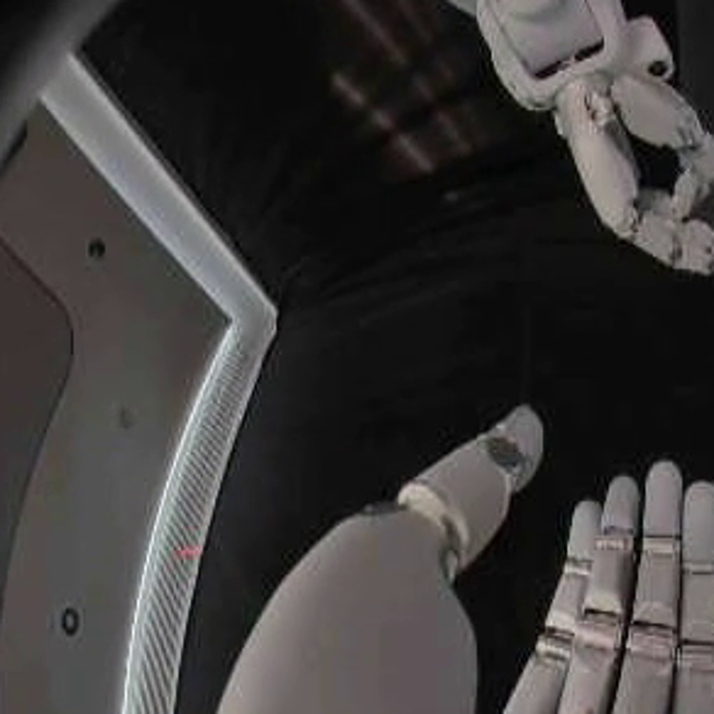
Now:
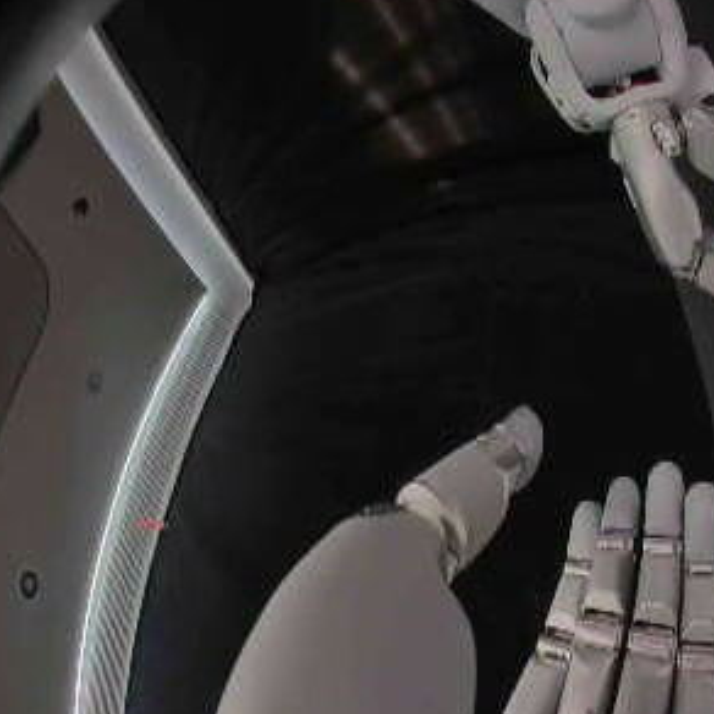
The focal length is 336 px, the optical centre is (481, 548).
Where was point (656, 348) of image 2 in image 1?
[689, 337]
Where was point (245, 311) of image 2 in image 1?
[271, 338]
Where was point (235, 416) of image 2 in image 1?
[268, 442]
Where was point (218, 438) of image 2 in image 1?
[252, 465]
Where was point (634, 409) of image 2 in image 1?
[674, 401]
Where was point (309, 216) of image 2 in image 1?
[327, 239]
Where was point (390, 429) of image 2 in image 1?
[428, 441]
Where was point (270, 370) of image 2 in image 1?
[300, 393]
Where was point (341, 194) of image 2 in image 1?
[357, 214]
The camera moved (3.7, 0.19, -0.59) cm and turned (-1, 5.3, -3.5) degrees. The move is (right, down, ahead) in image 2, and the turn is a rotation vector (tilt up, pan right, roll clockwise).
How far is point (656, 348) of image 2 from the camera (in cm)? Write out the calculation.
In image 1: (689, 337)
Lens distortion: too large to triangulate
Estimated depth ≈ 72.2 cm
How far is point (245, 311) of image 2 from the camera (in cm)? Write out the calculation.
In image 1: (271, 338)
Lens distortion: too large to triangulate
Estimated depth ≈ 132.9 cm
